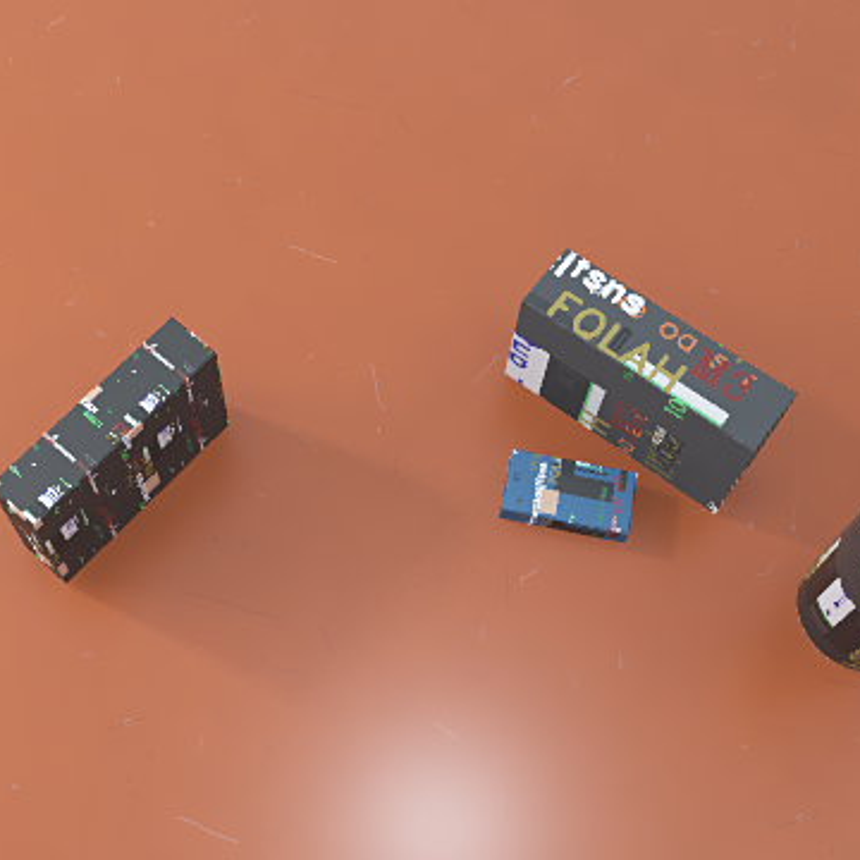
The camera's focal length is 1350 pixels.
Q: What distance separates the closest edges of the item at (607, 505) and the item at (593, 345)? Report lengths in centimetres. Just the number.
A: 1
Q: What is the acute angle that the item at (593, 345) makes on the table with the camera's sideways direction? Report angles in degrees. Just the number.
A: 37
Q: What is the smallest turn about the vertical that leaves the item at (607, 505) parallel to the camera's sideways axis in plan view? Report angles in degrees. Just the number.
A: 11
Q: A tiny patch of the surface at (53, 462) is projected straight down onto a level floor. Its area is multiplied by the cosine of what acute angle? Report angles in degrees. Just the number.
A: 0
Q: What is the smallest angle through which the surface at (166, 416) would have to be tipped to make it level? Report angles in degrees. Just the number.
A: 89
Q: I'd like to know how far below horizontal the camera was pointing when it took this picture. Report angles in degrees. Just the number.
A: 64
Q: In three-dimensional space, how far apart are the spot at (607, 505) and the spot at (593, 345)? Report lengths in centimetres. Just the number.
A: 7
